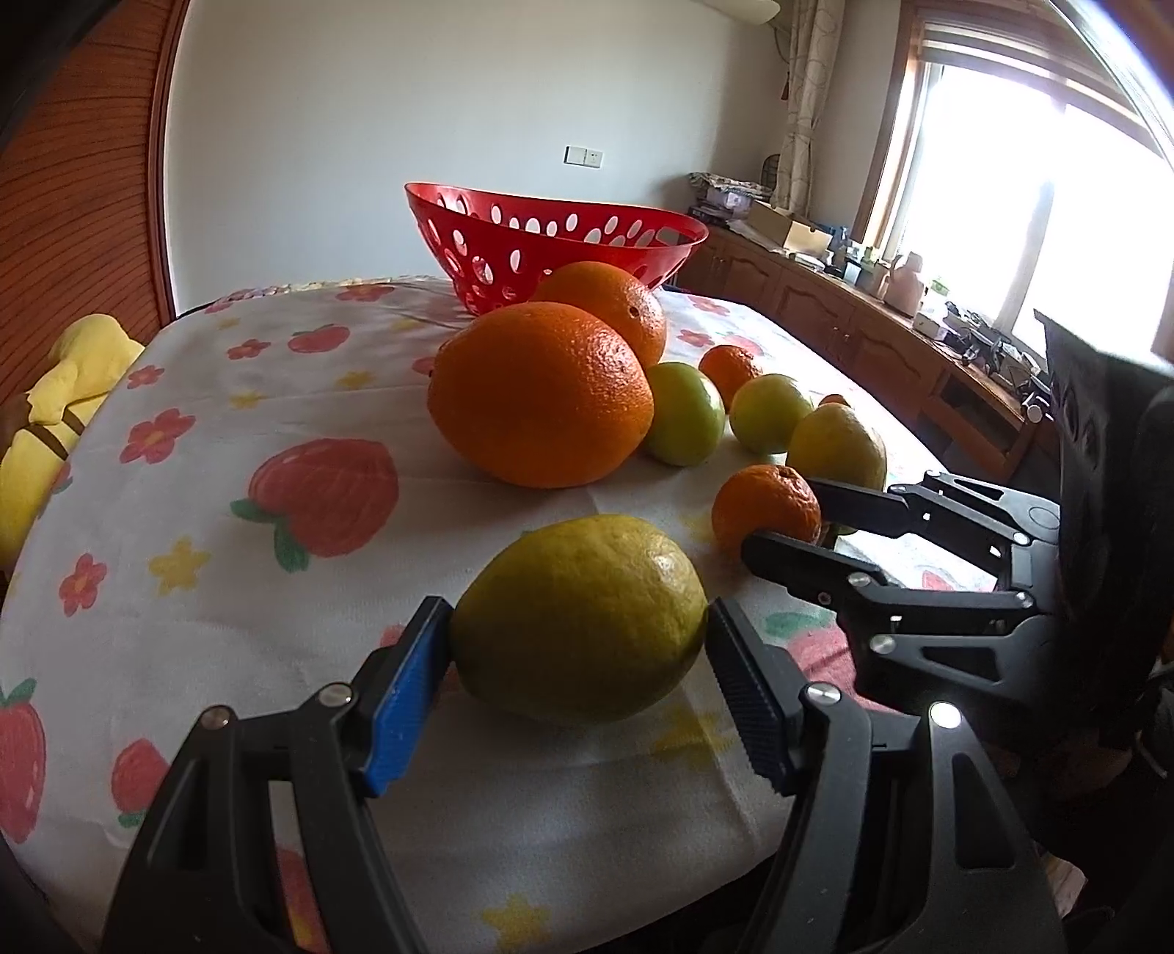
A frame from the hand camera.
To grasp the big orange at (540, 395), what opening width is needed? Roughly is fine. 8 cm
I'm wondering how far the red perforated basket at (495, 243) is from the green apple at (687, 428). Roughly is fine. 16 cm
